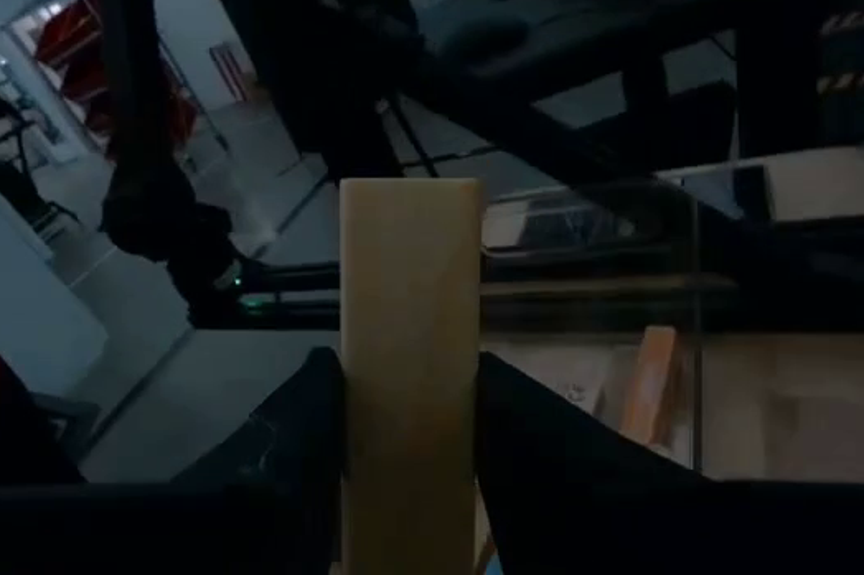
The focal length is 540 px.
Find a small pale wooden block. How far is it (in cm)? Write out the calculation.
Position in the image: (408, 218)
Endpoints: (347, 376), (474, 376)
Apparent size = 474 - 347 = 127 px
Actual size ≈ 2.2 cm
Distance from the camera = focal length × actual size / apparent size = 540 × 2.2 / 127 = 9.4 cm
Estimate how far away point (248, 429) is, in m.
0.072
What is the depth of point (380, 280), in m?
0.092
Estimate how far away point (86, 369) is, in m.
2.434
